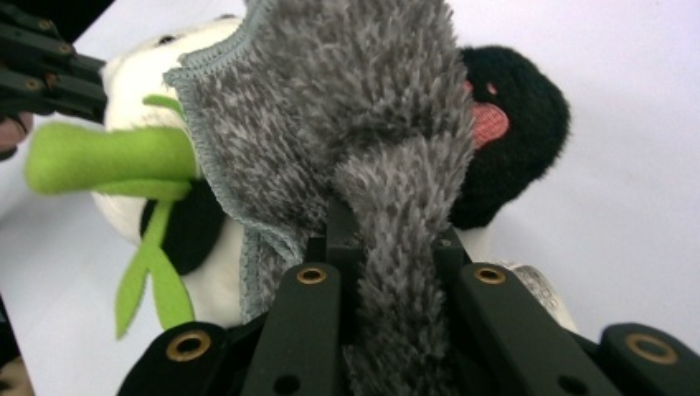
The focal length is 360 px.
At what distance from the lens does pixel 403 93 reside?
3.28 inches

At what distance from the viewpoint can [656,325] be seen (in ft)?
0.50

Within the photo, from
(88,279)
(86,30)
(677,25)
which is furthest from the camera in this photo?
(86,30)

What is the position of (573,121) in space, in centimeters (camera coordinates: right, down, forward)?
(12.3, -4.2, 19.5)

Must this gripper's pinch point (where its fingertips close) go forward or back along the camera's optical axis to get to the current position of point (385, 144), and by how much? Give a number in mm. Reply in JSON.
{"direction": "back", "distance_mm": 25}

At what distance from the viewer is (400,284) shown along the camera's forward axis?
0.252ft

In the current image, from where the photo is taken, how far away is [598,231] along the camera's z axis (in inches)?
6.78

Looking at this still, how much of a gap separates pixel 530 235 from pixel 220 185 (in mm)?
151

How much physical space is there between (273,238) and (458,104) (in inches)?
2.71

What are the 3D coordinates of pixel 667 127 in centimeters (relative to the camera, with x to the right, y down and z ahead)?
(16.0, -3.5, 17.8)

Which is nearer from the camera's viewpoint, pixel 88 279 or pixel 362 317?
pixel 362 317

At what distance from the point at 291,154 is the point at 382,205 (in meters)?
0.04

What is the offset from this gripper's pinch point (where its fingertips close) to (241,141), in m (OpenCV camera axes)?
(-0.043, -0.024, 0.000)

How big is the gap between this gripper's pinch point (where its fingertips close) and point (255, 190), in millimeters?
39

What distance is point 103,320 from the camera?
0.25 m

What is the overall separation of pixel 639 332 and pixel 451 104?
0.182 ft

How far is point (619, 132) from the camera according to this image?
185 mm

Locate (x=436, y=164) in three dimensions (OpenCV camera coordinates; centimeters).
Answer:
(2.0, -0.8, 8.2)

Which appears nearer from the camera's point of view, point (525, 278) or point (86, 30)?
point (525, 278)

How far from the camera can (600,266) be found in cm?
16.7

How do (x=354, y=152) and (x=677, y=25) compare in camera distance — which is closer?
(x=354, y=152)

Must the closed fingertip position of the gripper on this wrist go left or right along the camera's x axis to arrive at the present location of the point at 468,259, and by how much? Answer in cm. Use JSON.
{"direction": "right", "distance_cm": 1.9}

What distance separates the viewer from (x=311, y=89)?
0.09m

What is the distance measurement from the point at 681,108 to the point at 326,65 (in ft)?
0.64

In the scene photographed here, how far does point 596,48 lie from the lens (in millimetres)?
206

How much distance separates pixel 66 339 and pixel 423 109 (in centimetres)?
31.0

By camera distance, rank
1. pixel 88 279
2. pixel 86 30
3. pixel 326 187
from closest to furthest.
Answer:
pixel 326 187, pixel 88 279, pixel 86 30
